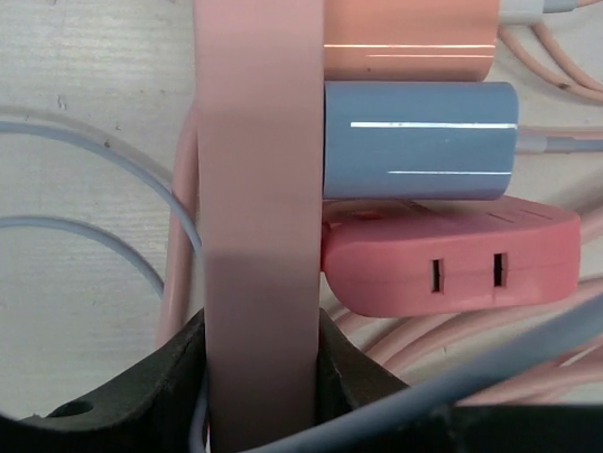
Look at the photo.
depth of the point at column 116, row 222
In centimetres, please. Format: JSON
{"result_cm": 14.9}
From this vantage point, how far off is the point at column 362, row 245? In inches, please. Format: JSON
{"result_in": 3.5}
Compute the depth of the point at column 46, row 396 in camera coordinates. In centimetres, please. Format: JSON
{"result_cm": 16.5}
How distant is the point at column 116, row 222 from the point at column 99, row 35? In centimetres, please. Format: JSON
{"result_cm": 6.0}
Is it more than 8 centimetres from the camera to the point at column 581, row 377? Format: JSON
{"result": true}
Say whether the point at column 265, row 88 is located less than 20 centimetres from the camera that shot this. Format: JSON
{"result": true}
